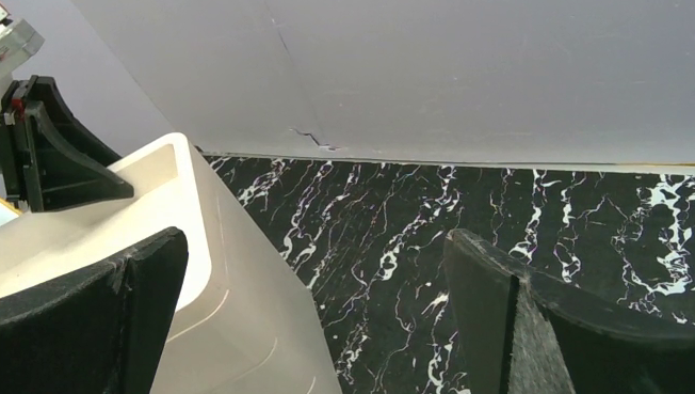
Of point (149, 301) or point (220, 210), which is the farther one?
point (220, 210)

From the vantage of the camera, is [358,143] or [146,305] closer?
[146,305]

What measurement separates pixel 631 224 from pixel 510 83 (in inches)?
8.19

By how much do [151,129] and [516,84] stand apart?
735mm

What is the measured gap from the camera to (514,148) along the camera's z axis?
2.060 ft

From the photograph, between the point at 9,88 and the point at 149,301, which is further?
the point at 9,88

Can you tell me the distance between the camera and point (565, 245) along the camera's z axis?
517mm

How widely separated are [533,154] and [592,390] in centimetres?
59.6

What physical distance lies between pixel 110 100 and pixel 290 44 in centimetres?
42.9

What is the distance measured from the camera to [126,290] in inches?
4.18

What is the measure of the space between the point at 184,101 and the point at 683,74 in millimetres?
805

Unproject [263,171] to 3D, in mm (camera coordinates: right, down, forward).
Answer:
(-154, -47, 846)

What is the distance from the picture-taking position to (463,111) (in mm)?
623

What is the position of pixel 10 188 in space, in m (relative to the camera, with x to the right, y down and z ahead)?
(-0.288, -0.007, 0.384)

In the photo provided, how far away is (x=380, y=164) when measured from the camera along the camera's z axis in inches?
28.87

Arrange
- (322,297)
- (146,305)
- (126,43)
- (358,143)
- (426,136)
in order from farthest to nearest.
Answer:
(126,43) → (358,143) → (426,136) → (322,297) → (146,305)

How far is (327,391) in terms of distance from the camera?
461mm

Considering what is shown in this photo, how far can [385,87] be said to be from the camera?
2.146 feet

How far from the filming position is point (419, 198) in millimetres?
650

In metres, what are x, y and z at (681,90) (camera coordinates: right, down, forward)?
(0.347, -0.111, 0.480)

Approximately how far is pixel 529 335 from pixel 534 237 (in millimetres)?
486

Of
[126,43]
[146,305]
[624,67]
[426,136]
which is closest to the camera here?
[146,305]

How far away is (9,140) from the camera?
1.197 feet
